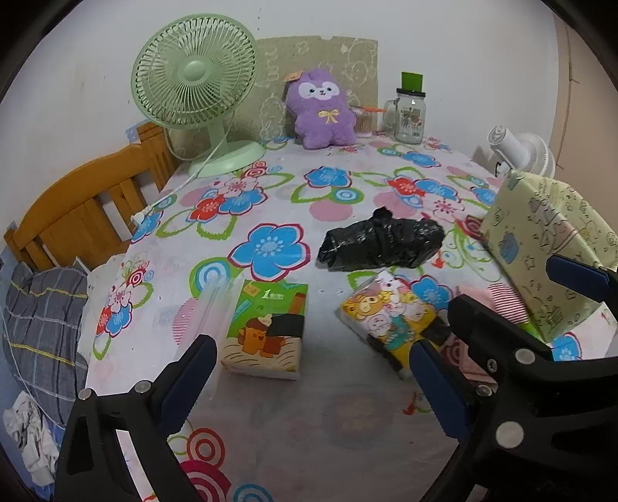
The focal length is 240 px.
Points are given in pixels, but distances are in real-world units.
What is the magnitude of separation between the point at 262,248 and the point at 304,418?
0.174 m

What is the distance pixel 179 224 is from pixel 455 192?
431 millimetres

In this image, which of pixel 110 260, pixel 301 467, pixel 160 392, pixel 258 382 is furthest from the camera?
pixel 110 260

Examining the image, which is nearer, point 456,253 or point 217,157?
point 456,253

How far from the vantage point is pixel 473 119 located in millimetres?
576

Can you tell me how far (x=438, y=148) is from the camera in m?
0.481

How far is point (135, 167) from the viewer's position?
0.453 meters

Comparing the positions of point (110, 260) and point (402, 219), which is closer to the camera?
point (402, 219)

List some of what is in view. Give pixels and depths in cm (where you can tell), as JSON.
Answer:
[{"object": "green lid", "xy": [412, 82], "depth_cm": 38.1}, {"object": "purple plush", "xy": [323, 110], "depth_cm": 41.9}, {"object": "green tissue pack", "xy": [267, 332], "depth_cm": 15.5}, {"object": "yellow cartoon tissue pack", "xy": [390, 317], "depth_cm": 15.5}, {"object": "green fan", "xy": [195, 83], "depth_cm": 24.7}, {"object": "yellow patterned box", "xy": [549, 247]}]

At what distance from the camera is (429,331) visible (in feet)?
0.476

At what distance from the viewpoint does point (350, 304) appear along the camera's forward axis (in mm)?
167

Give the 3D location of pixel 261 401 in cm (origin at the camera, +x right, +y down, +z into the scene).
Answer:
(-3.4, 9.0, 14.4)

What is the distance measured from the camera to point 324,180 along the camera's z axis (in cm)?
35.4

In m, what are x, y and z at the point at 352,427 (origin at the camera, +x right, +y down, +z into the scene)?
(0.026, 0.102, 0.128)

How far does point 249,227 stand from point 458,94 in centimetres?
80.0

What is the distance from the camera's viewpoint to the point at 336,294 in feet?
0.668

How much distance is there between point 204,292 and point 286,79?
1.676 ft

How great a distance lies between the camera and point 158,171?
0.482 meters
